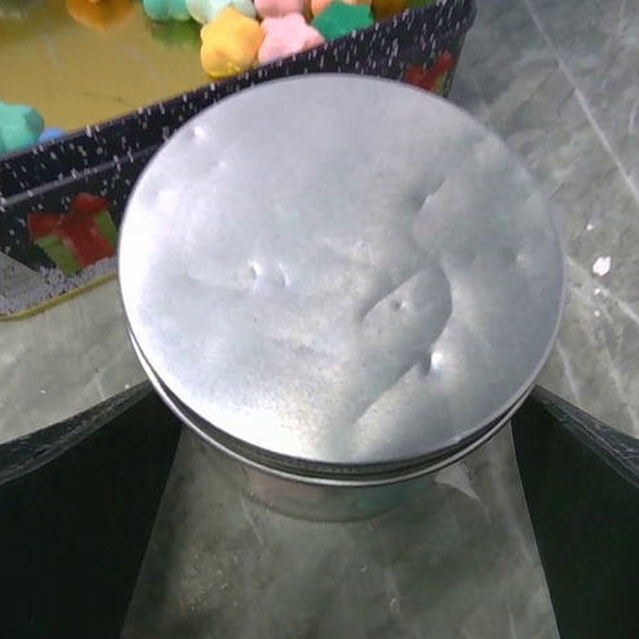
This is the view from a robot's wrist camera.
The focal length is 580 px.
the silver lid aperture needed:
8 cm
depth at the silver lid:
10 cm
